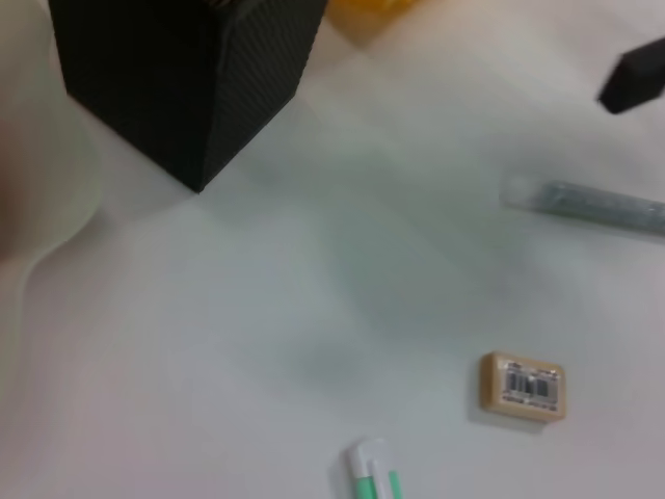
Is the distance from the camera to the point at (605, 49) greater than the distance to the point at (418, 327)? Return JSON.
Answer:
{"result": true}
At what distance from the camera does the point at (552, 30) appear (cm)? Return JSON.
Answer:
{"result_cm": 34.3}
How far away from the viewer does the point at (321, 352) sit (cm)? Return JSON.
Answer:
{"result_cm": 24.7}
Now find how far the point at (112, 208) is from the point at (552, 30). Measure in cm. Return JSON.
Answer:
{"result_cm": 24.8}
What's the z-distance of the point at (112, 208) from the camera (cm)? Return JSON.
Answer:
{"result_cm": 24.8}
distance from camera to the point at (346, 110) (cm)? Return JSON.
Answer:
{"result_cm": 29.2}
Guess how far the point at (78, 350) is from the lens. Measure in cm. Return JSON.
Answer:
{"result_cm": 22.6}
